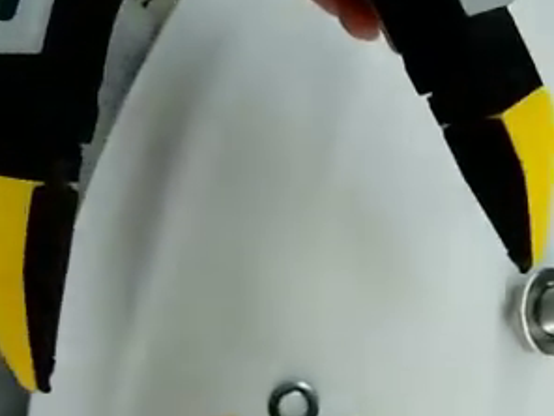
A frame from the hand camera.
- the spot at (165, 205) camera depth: 165mm
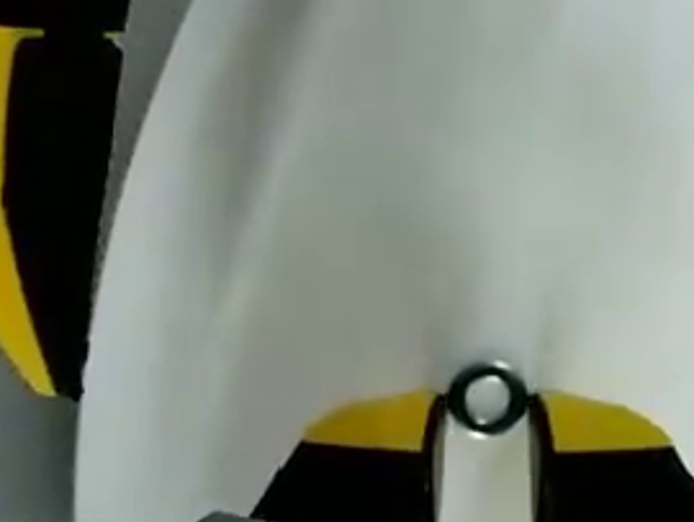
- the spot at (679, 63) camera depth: 117mm
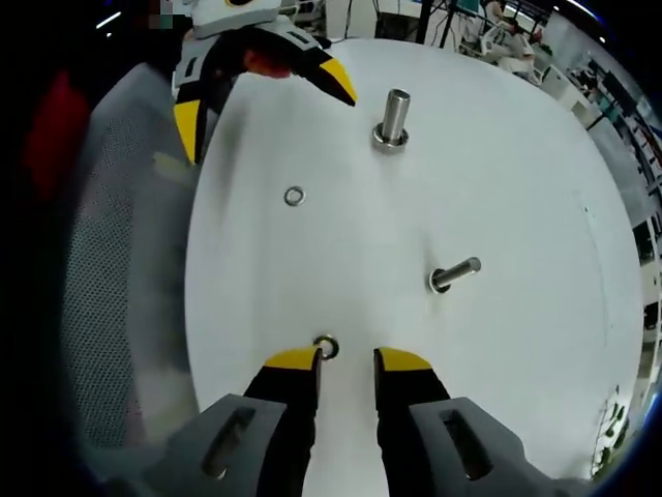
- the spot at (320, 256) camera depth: 171mm
